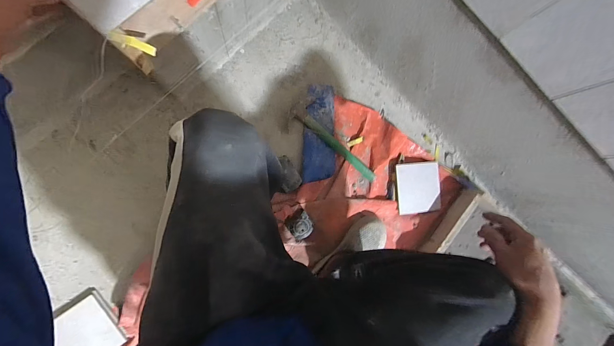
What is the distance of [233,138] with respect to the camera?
12.49 inches

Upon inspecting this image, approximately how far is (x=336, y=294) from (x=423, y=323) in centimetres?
13.6

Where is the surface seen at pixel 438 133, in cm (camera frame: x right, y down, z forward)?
(41.5, -12.5, 86.4)

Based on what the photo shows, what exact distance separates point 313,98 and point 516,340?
687 millimetres

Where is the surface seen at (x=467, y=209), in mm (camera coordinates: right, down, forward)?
(463, 107, 788)

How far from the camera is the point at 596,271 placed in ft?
2.421

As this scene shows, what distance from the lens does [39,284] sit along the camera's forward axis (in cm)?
28.2

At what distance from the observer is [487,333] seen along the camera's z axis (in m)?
0.367

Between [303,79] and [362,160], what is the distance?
0.303 meters

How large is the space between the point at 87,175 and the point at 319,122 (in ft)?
2.164

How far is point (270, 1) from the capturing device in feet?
2.396

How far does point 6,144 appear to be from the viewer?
0.298 m

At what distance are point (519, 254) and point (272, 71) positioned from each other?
0.726 meters

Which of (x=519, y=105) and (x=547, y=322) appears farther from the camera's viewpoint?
(x=519, y=105)

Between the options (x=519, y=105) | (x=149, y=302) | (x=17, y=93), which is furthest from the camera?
(x=17, y=93)

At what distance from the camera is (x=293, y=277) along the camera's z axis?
0.472 metres

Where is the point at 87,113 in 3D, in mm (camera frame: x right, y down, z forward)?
(-594, -161, 739)

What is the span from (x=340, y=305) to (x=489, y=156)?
2.104 feet

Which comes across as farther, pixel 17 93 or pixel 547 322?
pixel 17 93

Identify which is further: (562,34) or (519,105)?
(519,105)

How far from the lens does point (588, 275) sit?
0.769 metres

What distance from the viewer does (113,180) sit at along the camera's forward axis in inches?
29.87

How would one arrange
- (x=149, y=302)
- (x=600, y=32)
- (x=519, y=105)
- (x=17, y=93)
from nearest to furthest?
(x=149, y=302) < (x=600, y=32) < (x=519, y=105) < (x=17, y=93)
